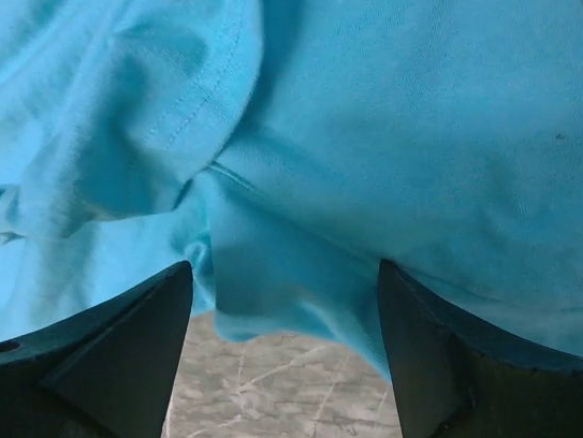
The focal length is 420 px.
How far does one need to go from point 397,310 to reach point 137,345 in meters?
0.069

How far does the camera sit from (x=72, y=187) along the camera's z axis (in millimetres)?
139

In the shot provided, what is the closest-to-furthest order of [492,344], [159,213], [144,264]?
1. [492,344]
2. [159,213]
3. [144,264]

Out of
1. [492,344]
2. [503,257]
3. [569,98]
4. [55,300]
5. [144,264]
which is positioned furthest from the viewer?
[55,300]

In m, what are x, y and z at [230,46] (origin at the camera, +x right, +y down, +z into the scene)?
(-0.018, -0.050, 0.123)

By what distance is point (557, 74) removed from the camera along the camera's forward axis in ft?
0.350

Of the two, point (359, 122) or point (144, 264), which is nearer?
point (359, 122)

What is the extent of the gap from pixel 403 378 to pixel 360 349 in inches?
1.82

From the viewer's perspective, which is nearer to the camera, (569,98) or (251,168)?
(569,98)

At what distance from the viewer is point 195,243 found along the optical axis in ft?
0.532

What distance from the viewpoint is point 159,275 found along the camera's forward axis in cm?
13.1

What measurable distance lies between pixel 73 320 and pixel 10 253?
0.451ft

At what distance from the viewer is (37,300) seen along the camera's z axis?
0.200 meters

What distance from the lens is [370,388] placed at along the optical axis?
0.176 meters

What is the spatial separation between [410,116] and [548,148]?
3.8 cm

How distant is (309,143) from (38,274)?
145 mm

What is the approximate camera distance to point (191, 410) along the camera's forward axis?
221mm

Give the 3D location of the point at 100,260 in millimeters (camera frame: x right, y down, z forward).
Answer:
(-84, 18, 185)

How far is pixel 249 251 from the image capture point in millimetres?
149

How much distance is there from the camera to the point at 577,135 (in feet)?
0.363

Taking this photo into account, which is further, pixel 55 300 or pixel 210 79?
pixel 55 300

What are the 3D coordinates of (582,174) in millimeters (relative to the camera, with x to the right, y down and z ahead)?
(80, -12, 114)

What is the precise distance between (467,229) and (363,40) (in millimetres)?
64
